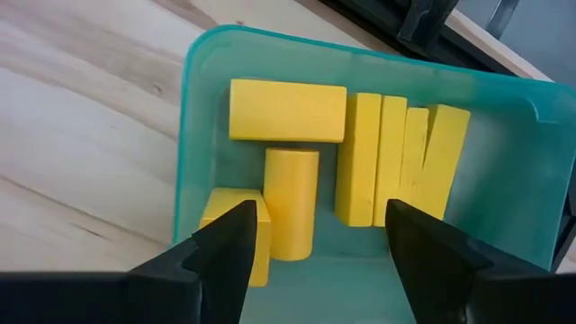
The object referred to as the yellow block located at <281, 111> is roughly 5.7 centimetres long.
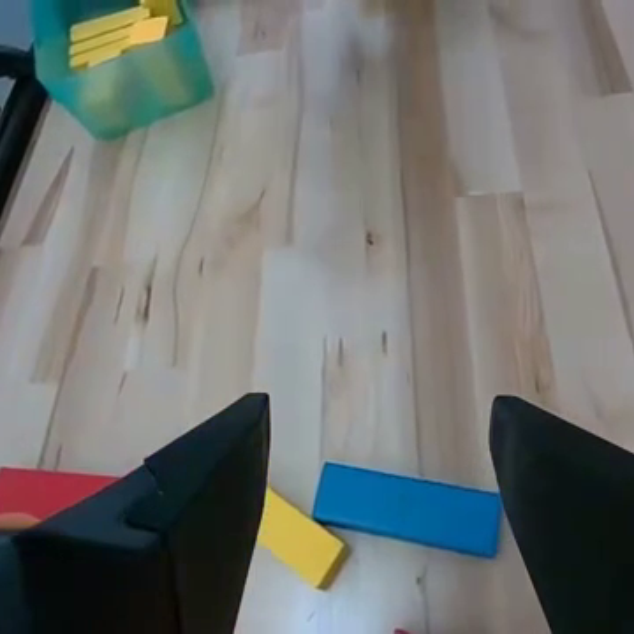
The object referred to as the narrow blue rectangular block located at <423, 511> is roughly 8.9 centimetres long.
